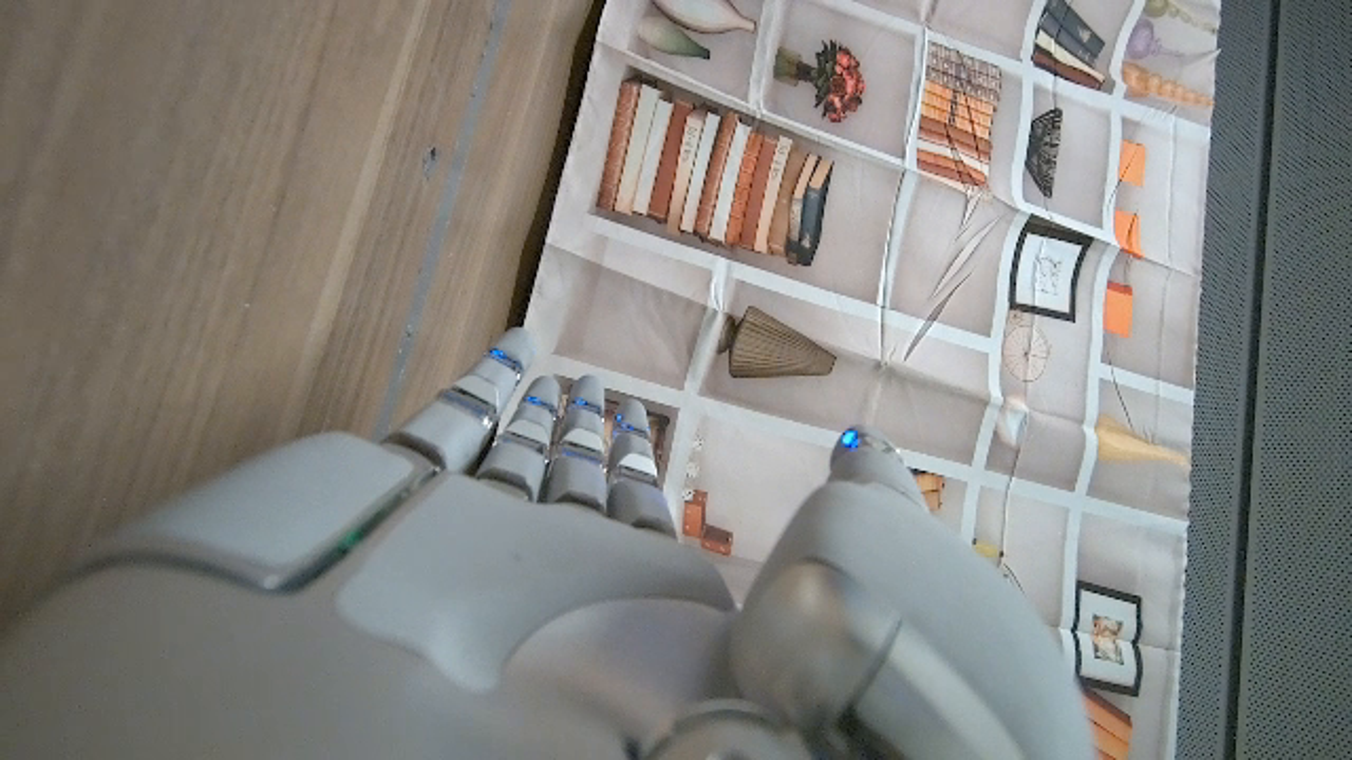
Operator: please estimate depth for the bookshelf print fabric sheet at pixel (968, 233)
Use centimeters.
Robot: 56.9cm
